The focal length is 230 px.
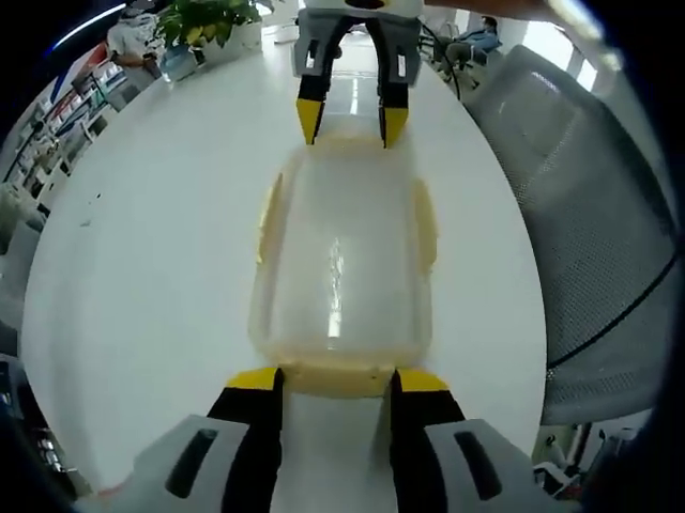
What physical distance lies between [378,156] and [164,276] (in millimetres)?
219

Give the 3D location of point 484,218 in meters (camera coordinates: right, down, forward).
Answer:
(0.127, -0.040, 0.168)

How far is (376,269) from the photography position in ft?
0.49

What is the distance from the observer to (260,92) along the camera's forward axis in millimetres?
266

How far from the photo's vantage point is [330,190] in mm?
176

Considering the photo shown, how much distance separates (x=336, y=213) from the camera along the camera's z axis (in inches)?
6.56

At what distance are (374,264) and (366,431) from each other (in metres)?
0.11

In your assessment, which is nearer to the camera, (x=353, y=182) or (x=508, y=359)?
(x=508, y=359)

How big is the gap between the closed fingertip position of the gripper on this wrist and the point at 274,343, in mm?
39

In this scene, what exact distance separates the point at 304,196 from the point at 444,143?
16.8 centimetres

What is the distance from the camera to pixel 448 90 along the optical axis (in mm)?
278

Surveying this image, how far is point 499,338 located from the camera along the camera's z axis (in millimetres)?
129

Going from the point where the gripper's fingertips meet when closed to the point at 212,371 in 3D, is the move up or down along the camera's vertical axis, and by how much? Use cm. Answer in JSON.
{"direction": "down", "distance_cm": 2.2}

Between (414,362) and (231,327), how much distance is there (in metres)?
0.12

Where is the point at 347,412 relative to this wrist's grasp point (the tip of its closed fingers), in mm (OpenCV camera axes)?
(7, 39, -9)

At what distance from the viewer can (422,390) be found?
8.3 cm

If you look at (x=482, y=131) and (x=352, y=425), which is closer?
(x=352, y=425)

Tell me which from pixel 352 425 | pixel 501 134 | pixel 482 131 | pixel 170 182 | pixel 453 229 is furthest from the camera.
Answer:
pixel 482 131

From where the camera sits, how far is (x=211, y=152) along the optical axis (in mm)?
207

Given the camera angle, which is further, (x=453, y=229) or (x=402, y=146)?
(x=402, y=146)

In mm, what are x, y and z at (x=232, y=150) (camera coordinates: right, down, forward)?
(-117, -125, 205)

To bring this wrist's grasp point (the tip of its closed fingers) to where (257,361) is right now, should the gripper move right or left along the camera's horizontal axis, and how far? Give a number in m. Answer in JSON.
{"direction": "left", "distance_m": 0.050}

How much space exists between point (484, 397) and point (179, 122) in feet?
1.72

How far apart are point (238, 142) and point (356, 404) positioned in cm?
27.0

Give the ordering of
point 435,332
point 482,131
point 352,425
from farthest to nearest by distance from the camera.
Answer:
point 482,131 > point 435,332 > point 352,425

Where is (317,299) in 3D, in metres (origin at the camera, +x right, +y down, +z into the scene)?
(-0.014, 0.022, 0.142)

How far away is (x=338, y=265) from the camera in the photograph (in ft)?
0.49
